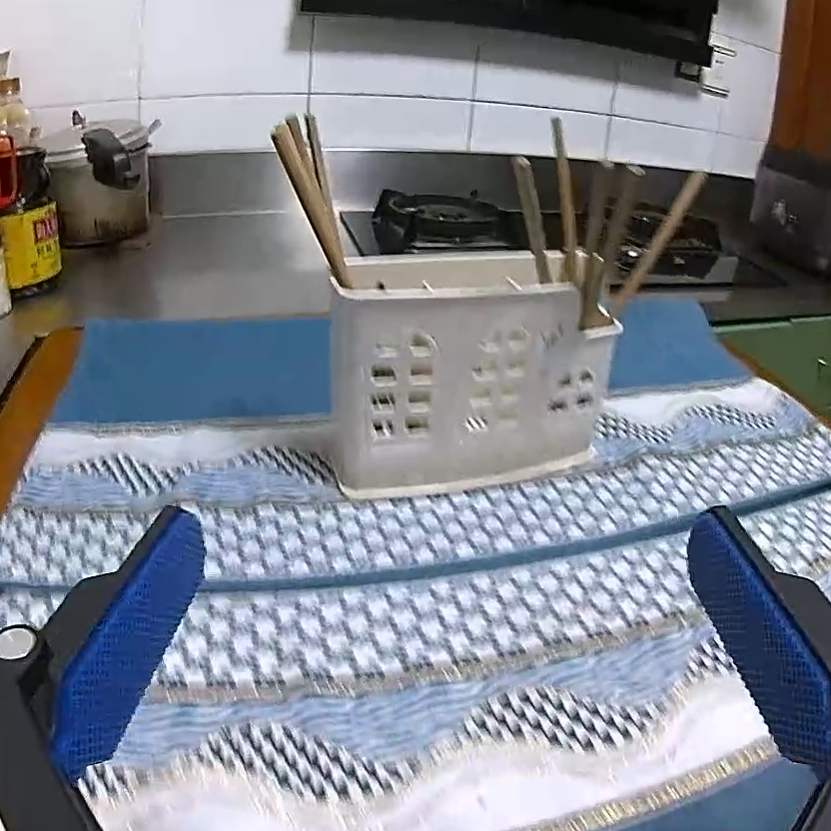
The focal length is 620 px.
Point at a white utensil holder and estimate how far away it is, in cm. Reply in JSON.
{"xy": [468, 376], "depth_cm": 37.6}
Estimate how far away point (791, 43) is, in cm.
129.1
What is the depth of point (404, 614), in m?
0.310
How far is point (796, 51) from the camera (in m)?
1.286
